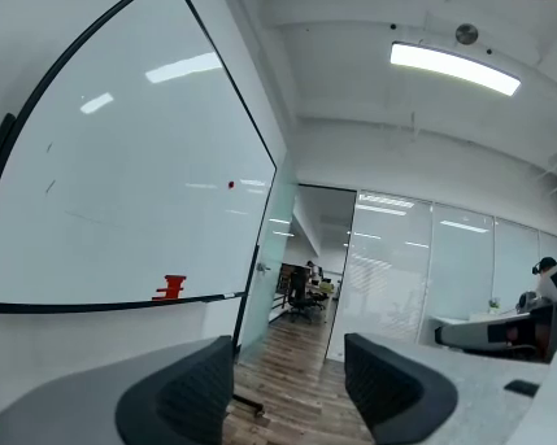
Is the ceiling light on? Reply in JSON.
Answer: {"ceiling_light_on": true}
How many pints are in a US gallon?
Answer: 8 pints
which is deeper the point at x=161, y=186 or the point at x=304, y=356
Answer: Probably the point at x=304, y=356.
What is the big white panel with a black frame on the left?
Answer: It is a whiteboard.
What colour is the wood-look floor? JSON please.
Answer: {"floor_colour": "brown"}
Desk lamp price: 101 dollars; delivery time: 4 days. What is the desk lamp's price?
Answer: The desk lamp costs 101 dollars.
